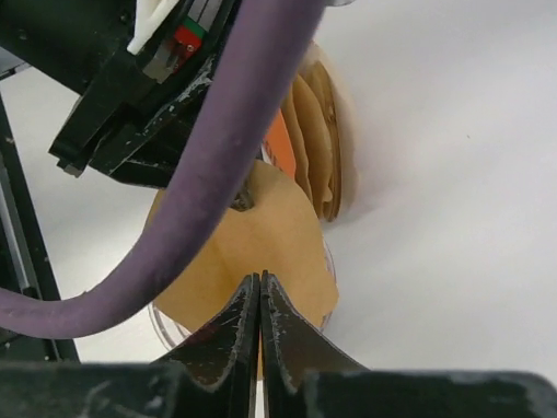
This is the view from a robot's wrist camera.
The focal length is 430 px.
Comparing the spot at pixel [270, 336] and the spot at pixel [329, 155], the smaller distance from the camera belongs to the spot at pixel [270, 336].
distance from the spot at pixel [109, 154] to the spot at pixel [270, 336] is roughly 0.127m
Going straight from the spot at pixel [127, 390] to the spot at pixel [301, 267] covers 0.183m.
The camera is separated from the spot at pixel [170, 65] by 0.130m.
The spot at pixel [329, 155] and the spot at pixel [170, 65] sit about 0.284m from each other.
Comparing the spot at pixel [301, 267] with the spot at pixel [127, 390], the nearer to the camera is the spot at pixel [127, 390].
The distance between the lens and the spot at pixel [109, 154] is 0.183m.
